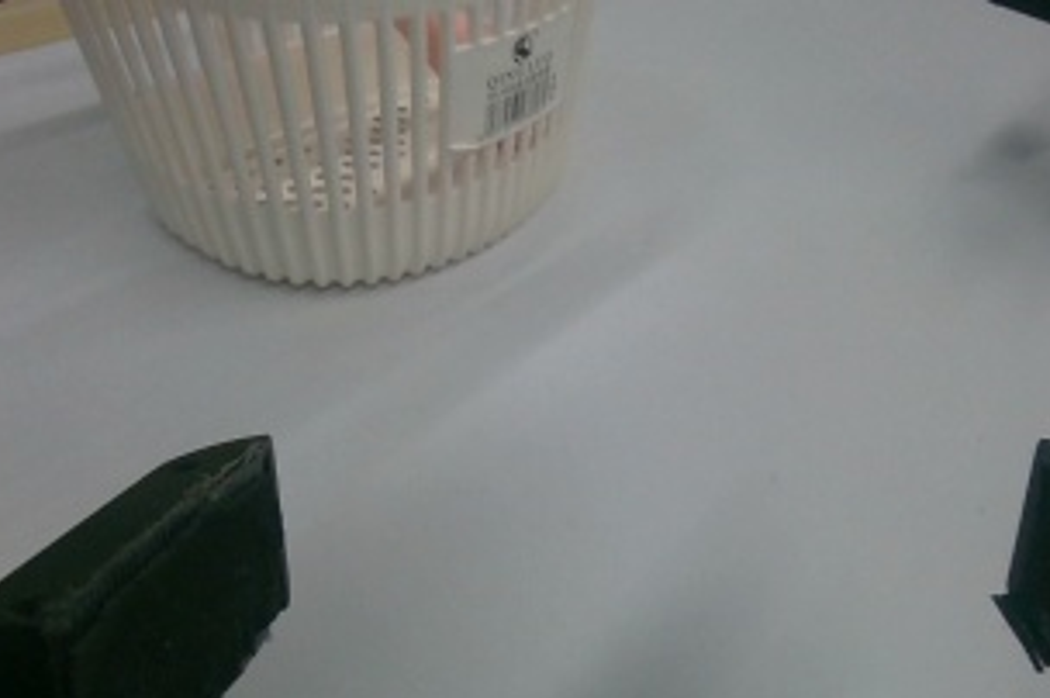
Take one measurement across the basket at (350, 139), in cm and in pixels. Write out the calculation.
Physical size ≈ 13.4 cm
Edges: (126, 143), (568, 143)
Size in pixels = 568 − 126 = 442 px
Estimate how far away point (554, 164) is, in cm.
26.4
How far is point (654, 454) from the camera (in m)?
0.208
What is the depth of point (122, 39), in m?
0.176
